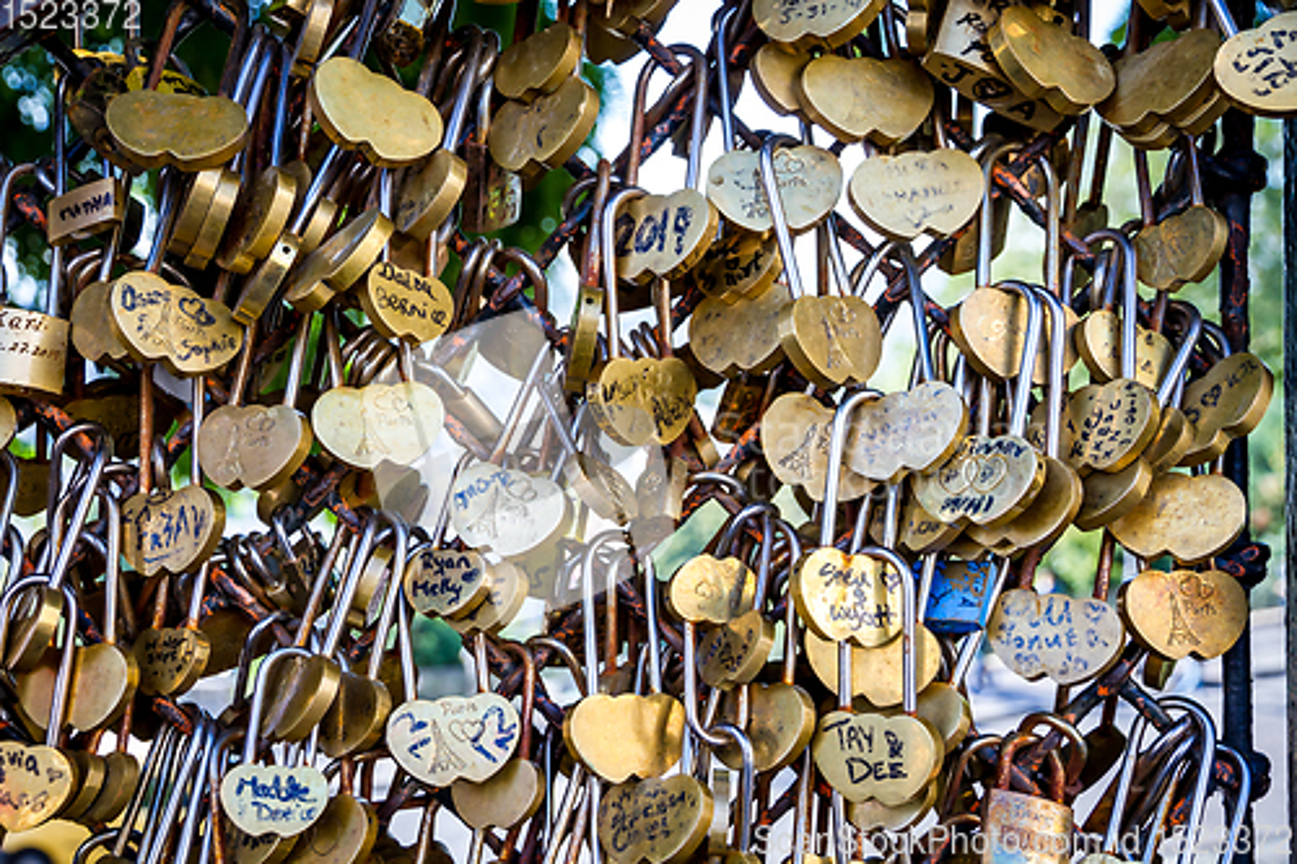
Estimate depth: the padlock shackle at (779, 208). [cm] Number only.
68.9
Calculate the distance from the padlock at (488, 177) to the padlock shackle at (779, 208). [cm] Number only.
13.6
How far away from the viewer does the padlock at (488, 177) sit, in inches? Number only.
29.8
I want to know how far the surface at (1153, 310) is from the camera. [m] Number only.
0.721
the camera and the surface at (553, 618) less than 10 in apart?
No.
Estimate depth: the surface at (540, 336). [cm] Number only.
73.9
